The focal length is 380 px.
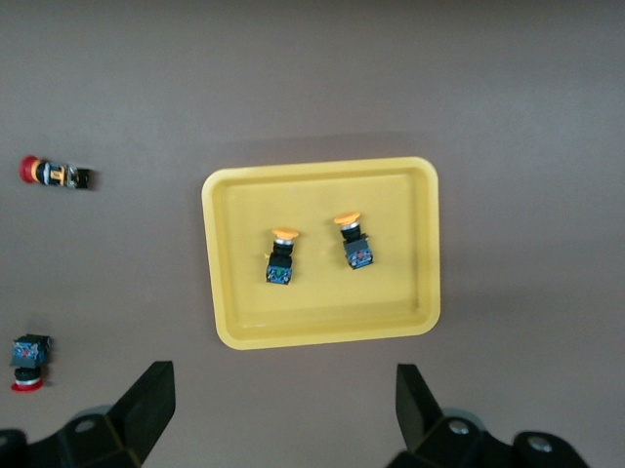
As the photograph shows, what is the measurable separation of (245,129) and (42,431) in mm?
563

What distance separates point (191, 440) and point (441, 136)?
607 millimetres

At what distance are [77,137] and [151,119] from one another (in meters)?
0.108

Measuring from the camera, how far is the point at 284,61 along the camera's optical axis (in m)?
0.523

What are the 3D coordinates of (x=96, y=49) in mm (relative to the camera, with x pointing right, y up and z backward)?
(-298, 255, -510)

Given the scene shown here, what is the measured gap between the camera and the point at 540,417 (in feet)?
2.026

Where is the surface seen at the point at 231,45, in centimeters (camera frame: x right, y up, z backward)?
(-11.4, 26.2, -51.7)

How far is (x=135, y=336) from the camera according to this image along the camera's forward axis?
569mm

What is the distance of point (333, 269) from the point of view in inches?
22.39

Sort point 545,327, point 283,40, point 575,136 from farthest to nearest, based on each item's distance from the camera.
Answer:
point 545,327
point 575,136
point 283,40

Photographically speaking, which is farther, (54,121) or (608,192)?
(608,192)

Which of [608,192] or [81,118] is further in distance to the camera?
[608,192]

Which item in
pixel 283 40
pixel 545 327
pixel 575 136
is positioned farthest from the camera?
pixel 545 327

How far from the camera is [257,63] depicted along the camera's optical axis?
0.522 meters

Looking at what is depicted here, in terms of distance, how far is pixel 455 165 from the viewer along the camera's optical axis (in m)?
0.553

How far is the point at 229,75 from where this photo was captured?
1.714ft

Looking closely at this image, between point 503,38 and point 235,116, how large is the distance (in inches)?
15.55

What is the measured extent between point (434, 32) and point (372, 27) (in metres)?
0.087

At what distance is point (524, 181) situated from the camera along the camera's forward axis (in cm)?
56.1

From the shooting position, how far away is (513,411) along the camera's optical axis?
61.4cm

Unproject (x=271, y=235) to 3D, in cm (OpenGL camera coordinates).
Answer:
(-6.3, 0.0, -55.6)

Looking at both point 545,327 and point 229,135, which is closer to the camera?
point 229,135

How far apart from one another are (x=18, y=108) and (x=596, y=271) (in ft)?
2.900
